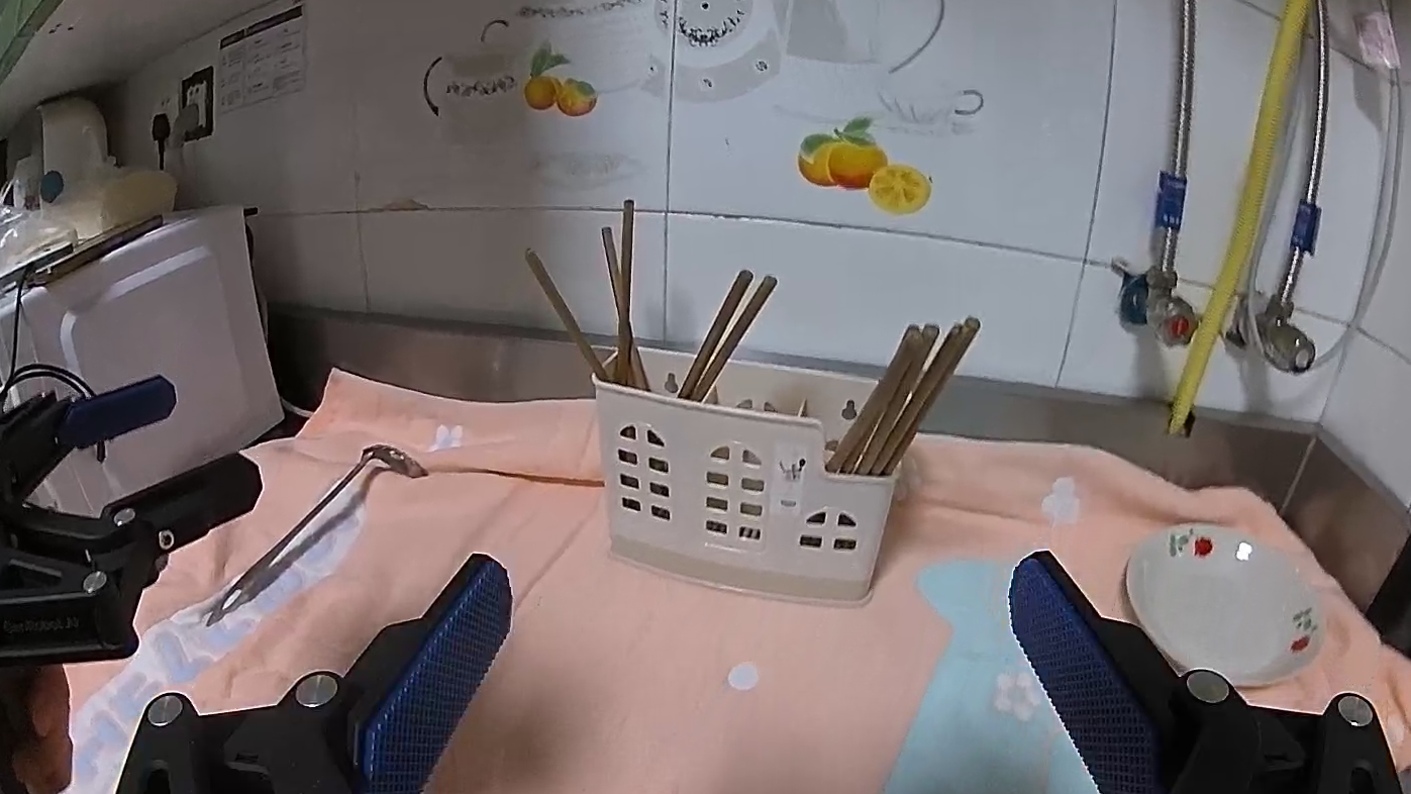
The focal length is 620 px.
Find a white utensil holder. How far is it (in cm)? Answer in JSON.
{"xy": [720, 493], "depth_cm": 38.3}
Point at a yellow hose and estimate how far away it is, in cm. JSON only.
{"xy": [1242, 246], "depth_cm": 36.9}
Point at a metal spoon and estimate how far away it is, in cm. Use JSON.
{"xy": [261, 571], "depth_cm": 34.9}
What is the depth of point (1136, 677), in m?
0.069
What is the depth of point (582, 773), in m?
0.271
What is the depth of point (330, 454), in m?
0.466
